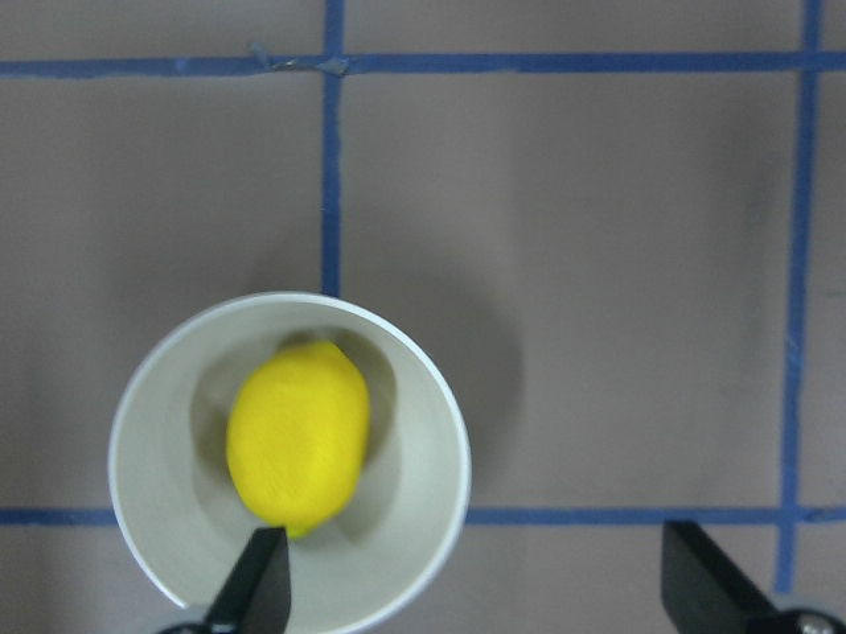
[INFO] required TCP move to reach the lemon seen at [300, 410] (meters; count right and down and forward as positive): [-0.067, -0.005, 0.109]
